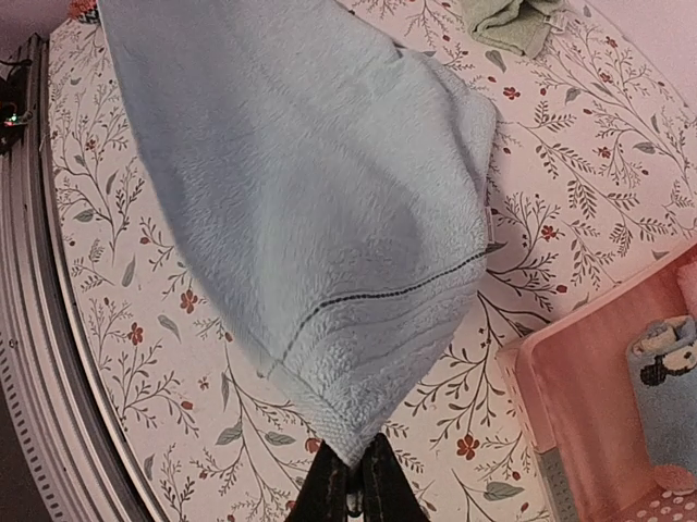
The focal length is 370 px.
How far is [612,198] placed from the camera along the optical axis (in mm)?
275

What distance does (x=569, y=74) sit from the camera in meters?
0.310

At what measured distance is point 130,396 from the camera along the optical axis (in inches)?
10.77

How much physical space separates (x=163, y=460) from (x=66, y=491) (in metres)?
0.148

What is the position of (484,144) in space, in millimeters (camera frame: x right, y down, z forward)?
(111, -95, 285)

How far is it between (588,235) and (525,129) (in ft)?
0.361

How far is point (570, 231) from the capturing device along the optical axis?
10.74 inches

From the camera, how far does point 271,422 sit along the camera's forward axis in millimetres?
260

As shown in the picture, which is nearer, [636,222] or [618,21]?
[636,222]

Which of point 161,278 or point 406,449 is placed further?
point 161,278

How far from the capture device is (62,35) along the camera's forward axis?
16.88 inches

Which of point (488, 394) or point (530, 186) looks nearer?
point (488, 394)

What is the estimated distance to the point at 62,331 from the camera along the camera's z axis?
0.995 feet

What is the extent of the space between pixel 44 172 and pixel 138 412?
335 millimetres

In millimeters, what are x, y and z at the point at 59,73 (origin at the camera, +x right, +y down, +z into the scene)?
(-446, -285, 397)

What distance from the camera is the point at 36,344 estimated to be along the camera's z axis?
294 millimetres

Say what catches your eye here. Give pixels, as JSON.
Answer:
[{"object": "towel", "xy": [305, 207]}]

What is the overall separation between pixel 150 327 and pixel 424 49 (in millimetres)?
369
